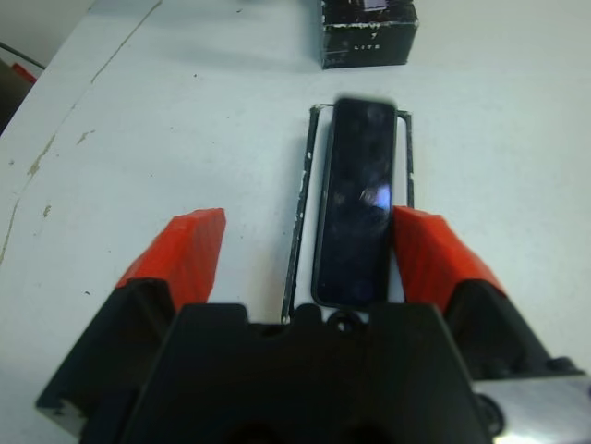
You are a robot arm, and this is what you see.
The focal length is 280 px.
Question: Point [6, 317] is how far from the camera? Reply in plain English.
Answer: Point [6, 317] appears at a camera distance of 4.9 inches.

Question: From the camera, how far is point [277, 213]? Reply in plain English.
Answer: The range from the camera to point [277, 213] is 5.7 inches.

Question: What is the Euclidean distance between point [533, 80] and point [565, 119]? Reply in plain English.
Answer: The vector from point [533, 80] to point [565, 119] has a length of 1.3 inches.

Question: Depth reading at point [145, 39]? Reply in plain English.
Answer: Along the camera's viewing axis, point [145, 39] is 7.5 inches out.

